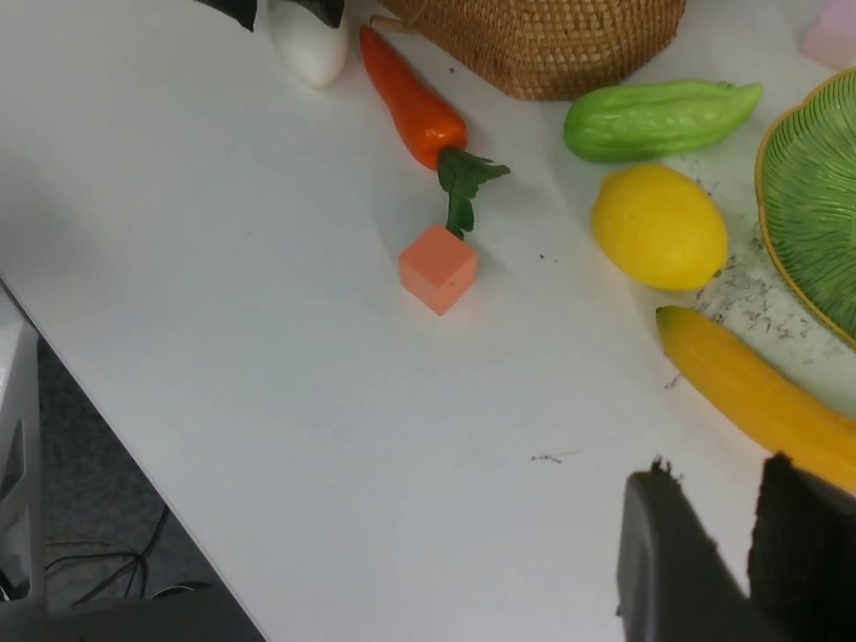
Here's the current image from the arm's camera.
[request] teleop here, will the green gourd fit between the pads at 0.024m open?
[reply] nope
